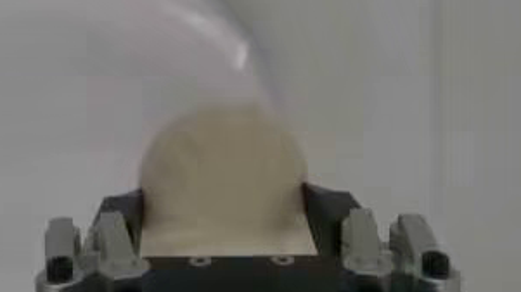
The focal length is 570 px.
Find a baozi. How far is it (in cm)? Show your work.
Pixel: (224, 177)
Endpoints: (139, 182), (307, 178)
Apparent size = sqrt((307 - 139)**2 + (182 - 178)**2) = 168 px
Physical size ~ 6.8 cm
Depth = focal length * physical size / apparent size = 570 * 6.8 / 168 = 23.1 cm
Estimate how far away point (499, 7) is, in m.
0.46
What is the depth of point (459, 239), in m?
0.44
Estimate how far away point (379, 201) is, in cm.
44.3
